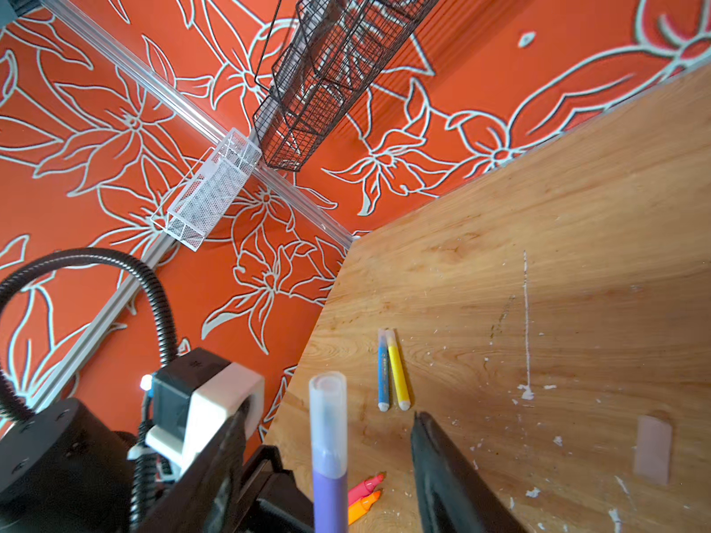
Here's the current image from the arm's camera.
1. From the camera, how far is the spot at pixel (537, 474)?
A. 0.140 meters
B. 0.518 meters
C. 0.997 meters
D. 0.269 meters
D.
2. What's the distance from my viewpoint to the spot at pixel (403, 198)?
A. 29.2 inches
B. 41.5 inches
A.
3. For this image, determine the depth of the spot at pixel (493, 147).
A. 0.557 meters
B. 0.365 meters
A.
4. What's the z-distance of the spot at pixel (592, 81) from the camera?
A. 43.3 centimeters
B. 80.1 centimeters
A.
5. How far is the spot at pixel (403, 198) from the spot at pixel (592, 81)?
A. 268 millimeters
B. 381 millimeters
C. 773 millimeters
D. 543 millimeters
B.
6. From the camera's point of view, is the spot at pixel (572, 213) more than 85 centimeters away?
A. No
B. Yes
A.
